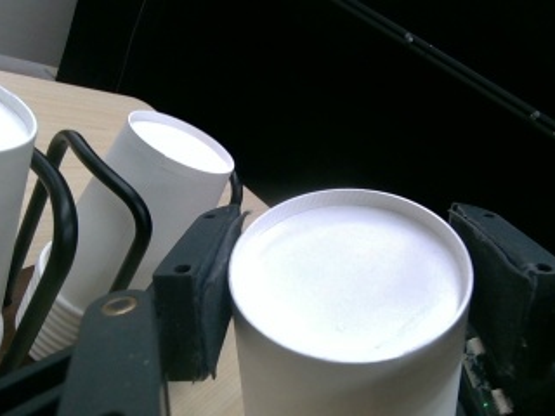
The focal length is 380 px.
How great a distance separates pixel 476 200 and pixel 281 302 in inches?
37.62

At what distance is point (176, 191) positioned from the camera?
17.1 cm

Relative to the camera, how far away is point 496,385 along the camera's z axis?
16.6cm

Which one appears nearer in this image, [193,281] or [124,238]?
[193,281]

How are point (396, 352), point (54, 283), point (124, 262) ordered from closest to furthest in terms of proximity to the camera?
1. point (396, 352)
2. point (54, 283)
3. point (124, 262)

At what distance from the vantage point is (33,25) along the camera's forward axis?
1446 mm

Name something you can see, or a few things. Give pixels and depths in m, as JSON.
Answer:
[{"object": "cup", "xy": [352, 295], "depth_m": 0.082}]

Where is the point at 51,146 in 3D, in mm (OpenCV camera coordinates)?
(-100, -27, 175)

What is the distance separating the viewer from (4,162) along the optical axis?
0.328 feet

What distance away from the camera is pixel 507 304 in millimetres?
73

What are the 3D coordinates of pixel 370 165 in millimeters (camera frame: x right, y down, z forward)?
(257, -117, 1020)

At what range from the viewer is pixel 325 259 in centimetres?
9.0

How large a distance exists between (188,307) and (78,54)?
150.6cm

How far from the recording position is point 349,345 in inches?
2.92

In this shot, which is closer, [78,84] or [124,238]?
[124,238]

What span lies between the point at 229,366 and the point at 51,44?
168.0 centimetres

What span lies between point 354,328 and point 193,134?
0.155m

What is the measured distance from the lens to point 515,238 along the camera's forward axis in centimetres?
7.9
